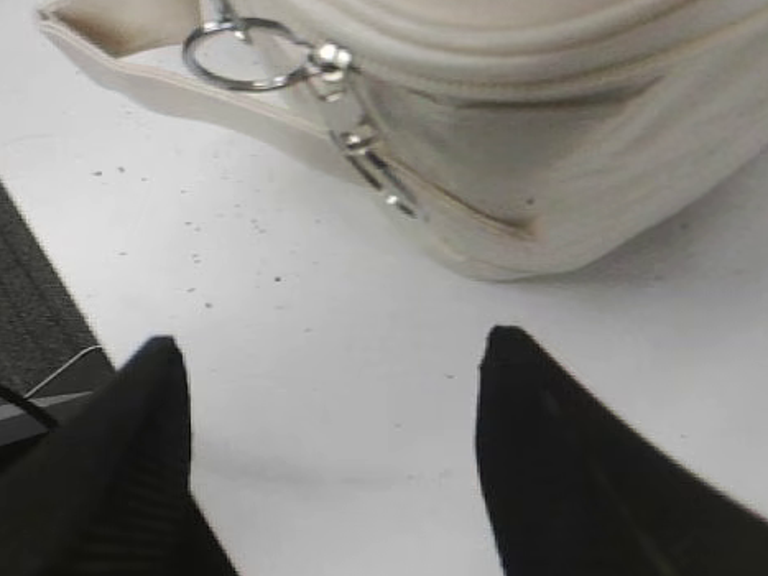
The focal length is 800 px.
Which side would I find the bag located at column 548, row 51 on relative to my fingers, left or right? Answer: Right.
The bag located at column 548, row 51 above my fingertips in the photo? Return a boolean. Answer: True.
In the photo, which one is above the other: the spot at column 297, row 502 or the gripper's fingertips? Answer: The gripper's fingertips.
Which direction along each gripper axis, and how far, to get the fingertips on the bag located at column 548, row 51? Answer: Right by 3.2 cm, up by 4.8 cm, forward by 1.8 cm.
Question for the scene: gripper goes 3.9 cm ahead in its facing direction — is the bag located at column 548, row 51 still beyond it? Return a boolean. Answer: False
